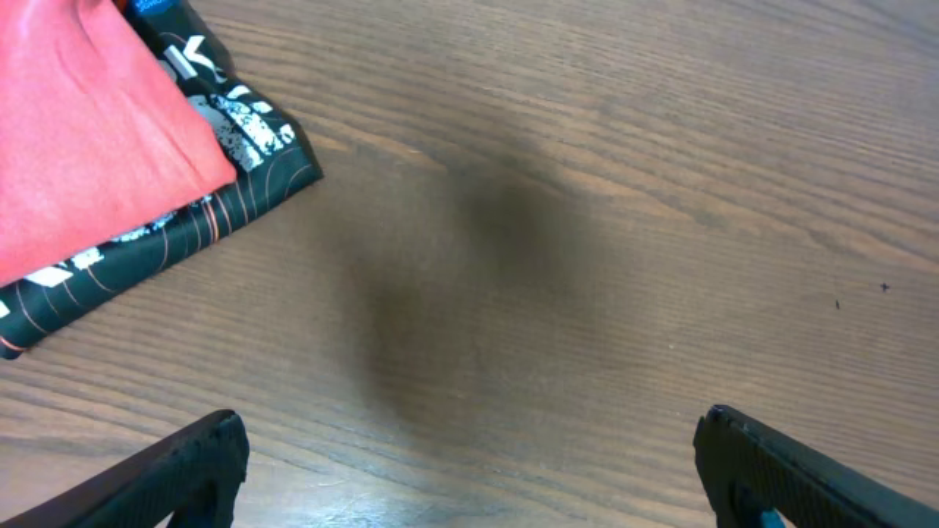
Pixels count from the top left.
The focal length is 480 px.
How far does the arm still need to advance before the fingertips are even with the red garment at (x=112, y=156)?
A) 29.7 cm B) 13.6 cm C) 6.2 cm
B)
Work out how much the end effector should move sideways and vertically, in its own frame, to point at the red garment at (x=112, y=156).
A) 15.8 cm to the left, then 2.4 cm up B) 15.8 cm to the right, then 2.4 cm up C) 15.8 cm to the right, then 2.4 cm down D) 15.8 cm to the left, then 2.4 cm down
A)
